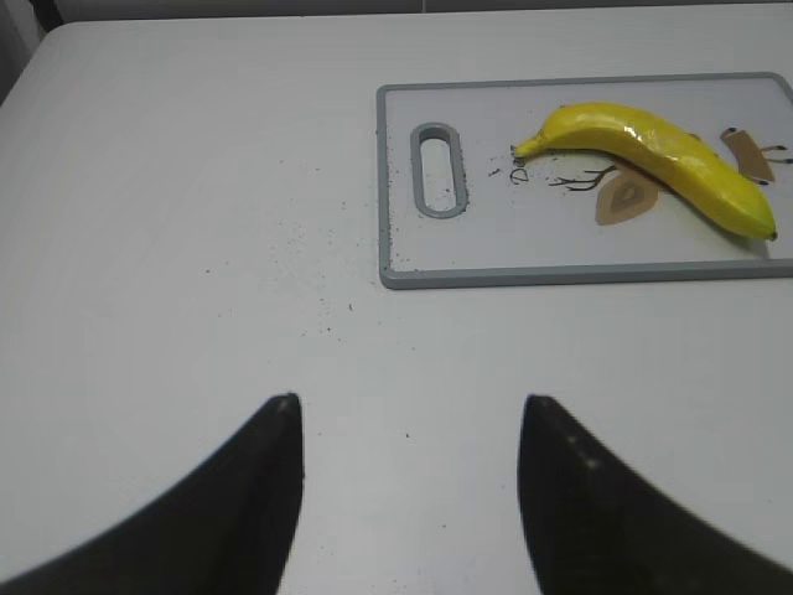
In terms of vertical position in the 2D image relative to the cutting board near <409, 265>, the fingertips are further down.
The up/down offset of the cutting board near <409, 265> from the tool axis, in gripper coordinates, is 6.6 cm down.
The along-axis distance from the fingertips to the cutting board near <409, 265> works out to 29.7 cm.
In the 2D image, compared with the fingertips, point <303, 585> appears lower.
